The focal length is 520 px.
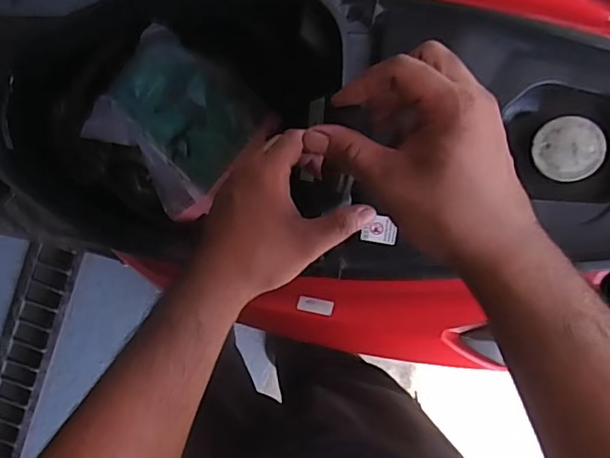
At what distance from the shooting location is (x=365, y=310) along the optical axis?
20.30 inches

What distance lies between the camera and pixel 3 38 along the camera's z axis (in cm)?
52.6

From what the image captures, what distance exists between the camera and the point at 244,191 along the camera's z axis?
0.37m

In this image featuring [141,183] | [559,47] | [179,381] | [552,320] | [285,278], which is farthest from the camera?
[141,183]

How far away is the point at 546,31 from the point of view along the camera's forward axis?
485 millimetres

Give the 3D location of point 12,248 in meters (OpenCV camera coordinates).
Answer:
(-0.822, 0.057, 1.327)

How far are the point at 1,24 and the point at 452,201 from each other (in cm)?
51.7

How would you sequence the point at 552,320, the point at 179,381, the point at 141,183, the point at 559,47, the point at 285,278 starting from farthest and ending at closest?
the point at 141,183 > the point at 559,47 > the point at 285,278 > the point at 179,381 > the point at 552,320

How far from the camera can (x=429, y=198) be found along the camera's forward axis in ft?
0.98

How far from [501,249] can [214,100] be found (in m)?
0.45

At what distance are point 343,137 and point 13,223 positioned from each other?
30.84 inches

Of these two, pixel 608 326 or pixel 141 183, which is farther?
pixel 141 183

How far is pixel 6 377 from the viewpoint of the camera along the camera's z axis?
1183 mm

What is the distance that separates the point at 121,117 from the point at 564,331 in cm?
53.7

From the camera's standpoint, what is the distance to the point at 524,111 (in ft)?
1.72

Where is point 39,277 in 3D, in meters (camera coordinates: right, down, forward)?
(-0.652, 0.121, 1.176)

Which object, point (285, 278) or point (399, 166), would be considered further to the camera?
point (285, 278)

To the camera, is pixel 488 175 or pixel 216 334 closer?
pixel 488 175

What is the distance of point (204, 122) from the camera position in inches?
25.97

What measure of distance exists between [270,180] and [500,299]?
159 mm

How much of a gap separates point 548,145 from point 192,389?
371 millimetres

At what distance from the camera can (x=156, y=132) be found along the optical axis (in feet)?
2.14

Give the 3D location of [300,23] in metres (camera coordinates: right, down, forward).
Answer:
(-0.007, -0.207, 0.522)
